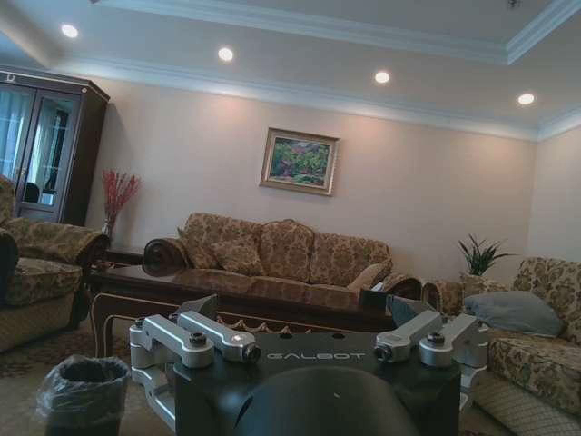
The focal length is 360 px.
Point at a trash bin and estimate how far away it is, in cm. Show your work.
Position in the image: (83, 393)
Opposite edges: (38, 395), (125, 395)
Apparent size = 125 - 38 = 87 px
Real size ≈ 24.6 cm
Distance from the camera = focal length × real size / apparent size = 360 × 24.6 / 87 = 101.8 cm
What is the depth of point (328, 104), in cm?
375.1
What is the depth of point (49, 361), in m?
1.749
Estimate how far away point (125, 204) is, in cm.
363.9
